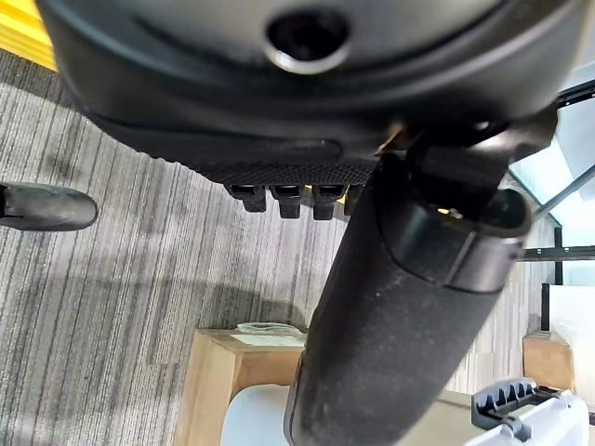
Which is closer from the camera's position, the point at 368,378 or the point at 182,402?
the point at 368,378

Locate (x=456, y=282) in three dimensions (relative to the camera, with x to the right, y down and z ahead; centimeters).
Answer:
(3.1, 1.0, 6.1)

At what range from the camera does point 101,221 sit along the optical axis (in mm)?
451

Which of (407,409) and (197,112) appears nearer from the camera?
(197,112)

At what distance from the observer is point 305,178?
91mm

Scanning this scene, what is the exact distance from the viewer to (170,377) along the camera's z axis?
497 millimetres

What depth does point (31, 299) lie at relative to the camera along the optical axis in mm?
405

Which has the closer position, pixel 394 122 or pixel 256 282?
pixel 394 122

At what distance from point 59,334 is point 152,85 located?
0.537 metres

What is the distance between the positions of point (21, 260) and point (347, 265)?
53.2cm

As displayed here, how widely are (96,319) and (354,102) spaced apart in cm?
54.6

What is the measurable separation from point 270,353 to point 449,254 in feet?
1.271

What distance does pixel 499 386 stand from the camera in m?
0.237

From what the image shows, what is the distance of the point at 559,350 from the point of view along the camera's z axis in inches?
59.86

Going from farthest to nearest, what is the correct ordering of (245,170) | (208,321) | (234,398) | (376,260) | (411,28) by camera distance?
(208,321)
(234,398)
(245,170)
(376,260)
(411,28)

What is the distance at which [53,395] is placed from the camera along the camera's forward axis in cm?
41.4

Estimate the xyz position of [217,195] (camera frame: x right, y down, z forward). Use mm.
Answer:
(-180, -73, 546)

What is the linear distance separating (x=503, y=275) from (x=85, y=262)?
1.784 feet

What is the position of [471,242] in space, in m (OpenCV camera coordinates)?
(0.033, 0.002, 0.057)

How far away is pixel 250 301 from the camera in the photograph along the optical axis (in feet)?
1.900

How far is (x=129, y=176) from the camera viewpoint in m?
0.471

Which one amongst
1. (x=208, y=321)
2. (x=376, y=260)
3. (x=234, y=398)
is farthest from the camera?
(x=208, y=321)

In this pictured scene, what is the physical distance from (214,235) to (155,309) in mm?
161
